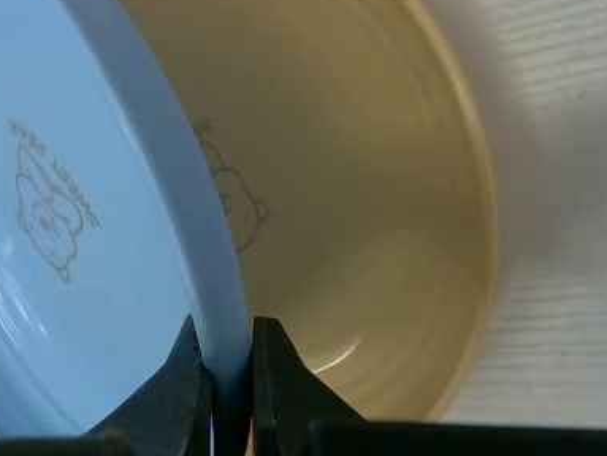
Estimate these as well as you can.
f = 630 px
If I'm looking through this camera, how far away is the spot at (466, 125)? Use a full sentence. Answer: Relative to the camera, the spot at (466, 125) sits at a depth of 16.5 centimetres.
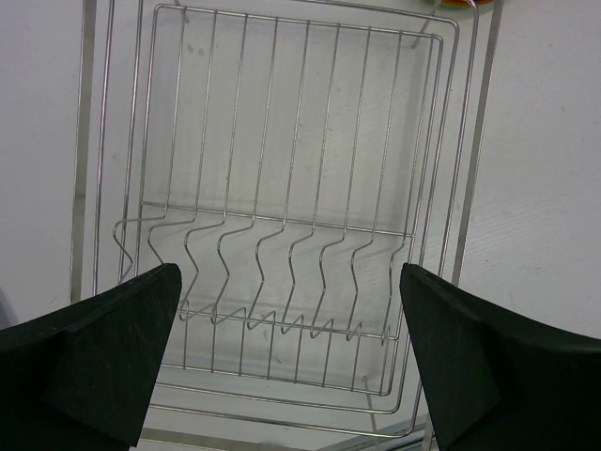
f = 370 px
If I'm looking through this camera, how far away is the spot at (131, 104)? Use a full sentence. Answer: Relative to the camera, the spot at (131, 104) sits at a depth of 36.9 centimetres.
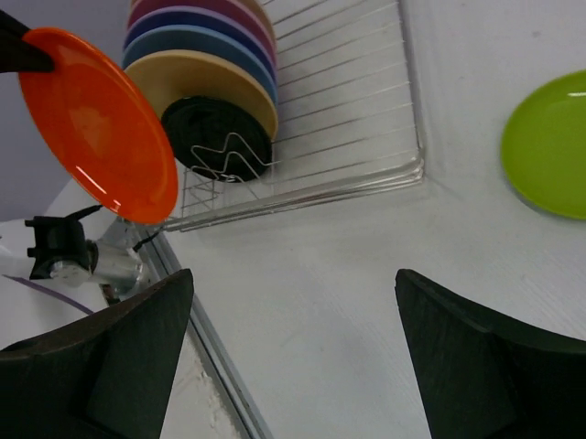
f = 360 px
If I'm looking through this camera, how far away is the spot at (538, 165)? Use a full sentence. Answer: Relative to the camera, the spot at (538, 165) sits at a depth of 35.7 centimetres.
